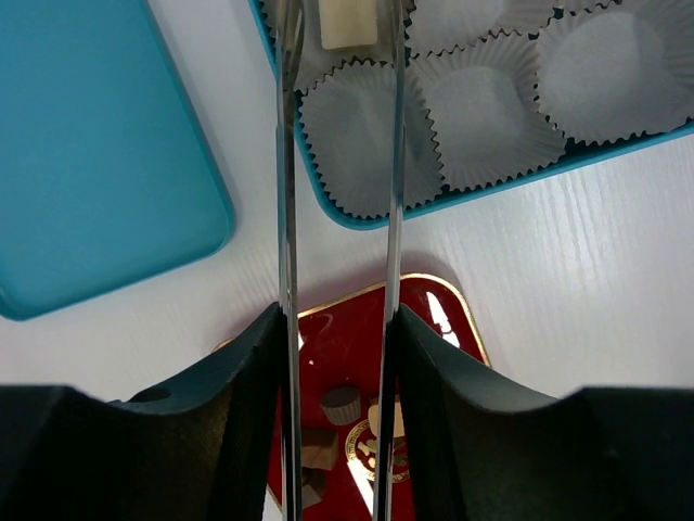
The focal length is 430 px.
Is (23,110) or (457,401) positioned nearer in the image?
(457,401)

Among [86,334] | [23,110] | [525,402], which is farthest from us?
[86,334]

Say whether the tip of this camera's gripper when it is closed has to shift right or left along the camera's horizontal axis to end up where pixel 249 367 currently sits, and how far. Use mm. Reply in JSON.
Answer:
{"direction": "left", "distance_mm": 18}

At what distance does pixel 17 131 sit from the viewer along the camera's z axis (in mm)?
256

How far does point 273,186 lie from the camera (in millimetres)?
248

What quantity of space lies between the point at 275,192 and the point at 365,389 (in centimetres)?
13.8

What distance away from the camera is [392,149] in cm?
23.0

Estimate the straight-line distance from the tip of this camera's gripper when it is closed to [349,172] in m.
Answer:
0.11

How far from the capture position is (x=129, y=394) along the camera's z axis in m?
0.30

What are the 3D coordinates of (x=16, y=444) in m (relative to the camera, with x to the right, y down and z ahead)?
(-0.025, 0.014, 0.032)

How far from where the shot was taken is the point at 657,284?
0.781 feet

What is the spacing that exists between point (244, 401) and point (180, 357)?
23.3 centimetres

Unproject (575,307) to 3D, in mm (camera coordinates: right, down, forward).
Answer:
(133, 26, 247)

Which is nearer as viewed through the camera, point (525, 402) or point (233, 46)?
point (525, 402)

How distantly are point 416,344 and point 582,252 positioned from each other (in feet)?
0.58

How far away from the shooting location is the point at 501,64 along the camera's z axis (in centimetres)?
19.8

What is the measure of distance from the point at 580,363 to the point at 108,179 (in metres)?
0.31

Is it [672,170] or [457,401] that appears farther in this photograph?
[672,170]

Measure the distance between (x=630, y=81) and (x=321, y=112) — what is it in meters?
0.15

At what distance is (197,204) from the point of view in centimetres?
25.5

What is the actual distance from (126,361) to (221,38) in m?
0.22

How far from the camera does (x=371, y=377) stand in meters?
0.28

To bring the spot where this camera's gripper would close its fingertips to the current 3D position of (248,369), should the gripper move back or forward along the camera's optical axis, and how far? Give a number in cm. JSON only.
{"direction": "back", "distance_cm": 5.9}

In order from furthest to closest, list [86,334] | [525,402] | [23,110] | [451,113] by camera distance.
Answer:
[86,334] > [23,110] > [451,113] > [525,402]

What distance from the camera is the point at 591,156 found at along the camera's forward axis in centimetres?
18.0

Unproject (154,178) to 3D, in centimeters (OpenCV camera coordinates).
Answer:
(-11.6, -5.1, 25.4)

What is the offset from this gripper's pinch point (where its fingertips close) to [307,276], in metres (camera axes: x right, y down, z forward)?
(-0.022, -0.010, 0.112)
